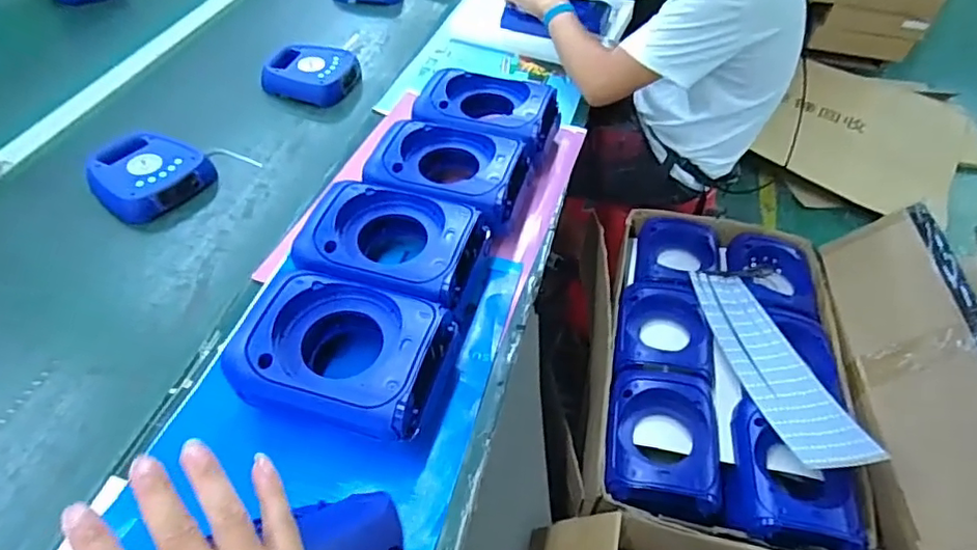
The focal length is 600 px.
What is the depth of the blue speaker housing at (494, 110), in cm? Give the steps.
Endpoints: (426, 82), (558, 129)
True size ~ 23.9 cm
Size in pixels = sqrt((558 - 426)**2 + (129 - 82)**2) = 140 px
Depth = focal length * true size / size in pixels = 600 * 23.9 / 140 = 102.4 cm
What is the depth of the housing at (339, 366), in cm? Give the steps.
Endpoints: (239, 326), (447, 381)
True size ~ 25.7 cm
Size in pixels = sqrt((447 - 239)**2 + (381 - 326)**2) = 215 px
Depth = focal length * true size / size in pixels = 600 * 25.7 / 215 = 71.7 cm
